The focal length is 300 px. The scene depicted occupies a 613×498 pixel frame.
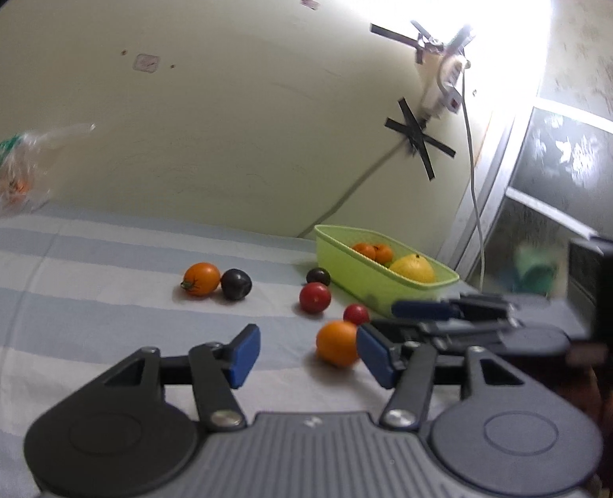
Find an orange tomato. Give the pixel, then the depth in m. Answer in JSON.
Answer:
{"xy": [202, 279], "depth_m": 0.232}

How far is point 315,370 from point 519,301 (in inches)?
7.18

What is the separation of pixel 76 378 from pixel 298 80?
0.451 m

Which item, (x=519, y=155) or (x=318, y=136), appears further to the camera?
(x=519, y=155)

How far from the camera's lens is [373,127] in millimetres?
493

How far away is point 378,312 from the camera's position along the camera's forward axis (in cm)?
31.5

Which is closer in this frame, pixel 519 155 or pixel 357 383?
pixel 357 383

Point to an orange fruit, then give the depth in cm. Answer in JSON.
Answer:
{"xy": [335, 343], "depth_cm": 19.6}

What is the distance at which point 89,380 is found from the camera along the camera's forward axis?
0.118 m

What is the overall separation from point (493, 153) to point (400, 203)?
322mm

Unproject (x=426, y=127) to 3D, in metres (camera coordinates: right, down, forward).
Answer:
(0.247, -0.254, 0.539)

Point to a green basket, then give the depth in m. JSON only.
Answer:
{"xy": [345, 255], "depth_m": 0.330}

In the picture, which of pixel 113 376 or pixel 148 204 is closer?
pixel 113 376

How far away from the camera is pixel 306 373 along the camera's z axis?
192mm

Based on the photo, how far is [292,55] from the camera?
374 millimetres

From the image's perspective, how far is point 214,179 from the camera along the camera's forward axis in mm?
414

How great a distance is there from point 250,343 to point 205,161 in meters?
0.351

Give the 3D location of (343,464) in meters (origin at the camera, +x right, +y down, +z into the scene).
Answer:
(0.007, 0.040, 0.044)

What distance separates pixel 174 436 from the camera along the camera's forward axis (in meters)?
0.049

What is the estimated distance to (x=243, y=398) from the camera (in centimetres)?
15.4

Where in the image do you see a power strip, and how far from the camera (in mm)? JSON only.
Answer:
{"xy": [444, 82], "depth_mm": 444}

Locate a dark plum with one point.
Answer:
(318,275)

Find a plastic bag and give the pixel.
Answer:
(17, 168)
